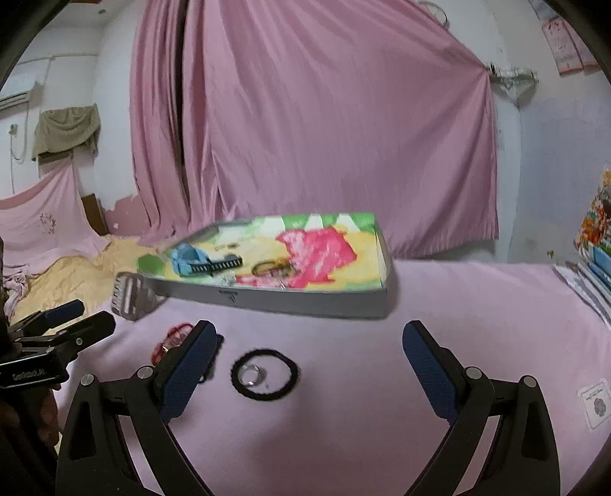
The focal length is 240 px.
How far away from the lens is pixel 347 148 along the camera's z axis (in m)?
0.940

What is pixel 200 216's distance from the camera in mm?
1123

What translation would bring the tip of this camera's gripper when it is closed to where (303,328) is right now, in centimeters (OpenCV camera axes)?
(-0.5, 3.3, 9.5)

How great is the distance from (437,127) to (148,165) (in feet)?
6.063

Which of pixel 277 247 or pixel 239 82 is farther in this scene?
pixel 239 82

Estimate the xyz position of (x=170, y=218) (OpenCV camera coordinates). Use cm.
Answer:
(-100.5, -28.3, 150.1)

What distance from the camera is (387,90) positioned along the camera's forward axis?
79.8 cm

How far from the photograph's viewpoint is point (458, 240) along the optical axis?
97.4 cm

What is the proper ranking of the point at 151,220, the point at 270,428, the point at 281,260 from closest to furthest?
the point at 270,428 → the point at 281,260 → the point at 151,220

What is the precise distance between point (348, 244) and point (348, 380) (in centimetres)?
25.7

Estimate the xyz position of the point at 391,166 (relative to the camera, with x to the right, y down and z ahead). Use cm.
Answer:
(36.7, -39.4, 92.5)

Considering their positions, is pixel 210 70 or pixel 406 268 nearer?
pixel 406 268

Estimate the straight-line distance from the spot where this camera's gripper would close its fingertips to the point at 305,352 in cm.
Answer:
8.2

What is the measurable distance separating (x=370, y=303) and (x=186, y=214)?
4.925 ft

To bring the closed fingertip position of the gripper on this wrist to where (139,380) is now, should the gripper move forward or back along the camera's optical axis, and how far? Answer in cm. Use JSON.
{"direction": "back", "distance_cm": 7.3}

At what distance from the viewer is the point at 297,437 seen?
0.122 m

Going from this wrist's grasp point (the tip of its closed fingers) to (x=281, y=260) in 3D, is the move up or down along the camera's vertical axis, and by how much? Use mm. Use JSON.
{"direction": "up", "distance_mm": 32}

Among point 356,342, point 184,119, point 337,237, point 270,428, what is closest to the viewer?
point 270,428

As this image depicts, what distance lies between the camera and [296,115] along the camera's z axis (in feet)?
3.031

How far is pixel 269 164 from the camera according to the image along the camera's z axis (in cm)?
100.2

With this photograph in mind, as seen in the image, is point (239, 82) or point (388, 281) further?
point (239, 82)

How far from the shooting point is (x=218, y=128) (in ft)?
3.125

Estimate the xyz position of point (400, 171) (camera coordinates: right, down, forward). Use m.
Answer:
(0.405, -0.374, 0.924)

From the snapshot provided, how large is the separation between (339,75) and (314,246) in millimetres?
916

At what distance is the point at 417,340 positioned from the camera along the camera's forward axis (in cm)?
9.2

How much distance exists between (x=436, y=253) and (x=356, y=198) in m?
0.530

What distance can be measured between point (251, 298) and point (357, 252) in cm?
19.3
